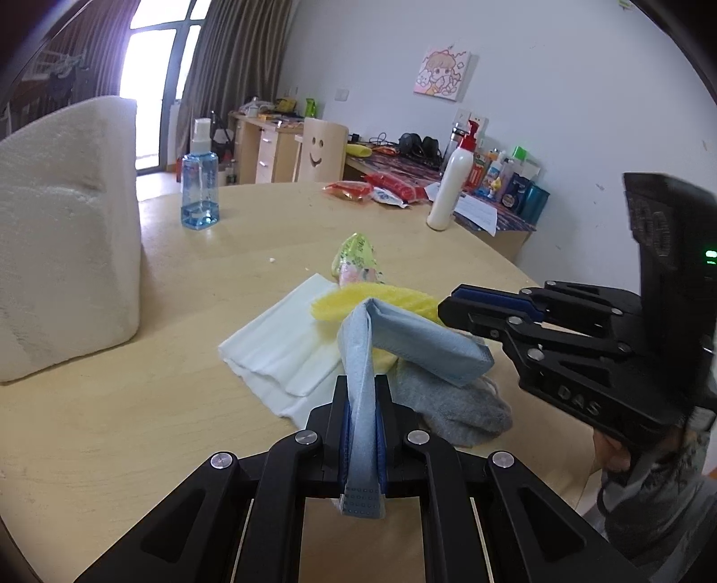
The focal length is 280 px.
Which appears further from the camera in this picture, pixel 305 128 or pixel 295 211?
pixel 305 128

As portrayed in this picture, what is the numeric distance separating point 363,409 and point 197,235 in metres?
0.27

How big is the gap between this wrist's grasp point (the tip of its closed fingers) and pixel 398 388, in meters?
0.03

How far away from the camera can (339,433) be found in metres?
0.08

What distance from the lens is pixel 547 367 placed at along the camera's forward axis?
0.09 metres

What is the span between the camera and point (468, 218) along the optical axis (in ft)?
1.82

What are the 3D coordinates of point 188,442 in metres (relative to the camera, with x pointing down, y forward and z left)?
(0.069, 0.114, 0.091)

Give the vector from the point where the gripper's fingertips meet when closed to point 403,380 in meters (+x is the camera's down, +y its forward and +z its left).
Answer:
(0.003, 0.019, -0.024)

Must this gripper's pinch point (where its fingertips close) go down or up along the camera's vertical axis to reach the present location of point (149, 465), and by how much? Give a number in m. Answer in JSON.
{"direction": "down", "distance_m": 0.045}

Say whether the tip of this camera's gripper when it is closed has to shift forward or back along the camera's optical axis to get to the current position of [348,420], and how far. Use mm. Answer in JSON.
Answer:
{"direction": "back", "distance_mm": 39}

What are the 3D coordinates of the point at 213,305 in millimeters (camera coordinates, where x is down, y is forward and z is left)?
(-5, 192, 113)

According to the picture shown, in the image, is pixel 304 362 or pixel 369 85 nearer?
pixel 304 362

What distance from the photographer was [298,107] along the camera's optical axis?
2.05 meters

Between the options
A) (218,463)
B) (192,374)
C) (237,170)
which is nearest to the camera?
(218,463)

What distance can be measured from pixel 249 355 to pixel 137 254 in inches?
6.18

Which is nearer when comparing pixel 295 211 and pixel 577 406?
pixel 577 406

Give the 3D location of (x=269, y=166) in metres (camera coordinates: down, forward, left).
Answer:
(-0.863, 1.408, 0.538)

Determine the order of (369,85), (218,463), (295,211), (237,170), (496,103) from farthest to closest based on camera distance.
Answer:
(237,170) > (369,85) > (496,103) > (295,211) > (218,463)

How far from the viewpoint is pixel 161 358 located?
5.68 inches

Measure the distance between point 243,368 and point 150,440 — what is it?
0.07m

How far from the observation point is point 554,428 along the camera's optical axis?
177mm

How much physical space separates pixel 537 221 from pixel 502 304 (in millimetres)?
976

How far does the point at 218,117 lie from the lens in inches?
86.95

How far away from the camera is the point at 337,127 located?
724 mm

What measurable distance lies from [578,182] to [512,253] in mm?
392

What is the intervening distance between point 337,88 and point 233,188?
6.148 ft

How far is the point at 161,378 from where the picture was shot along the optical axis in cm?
13.5
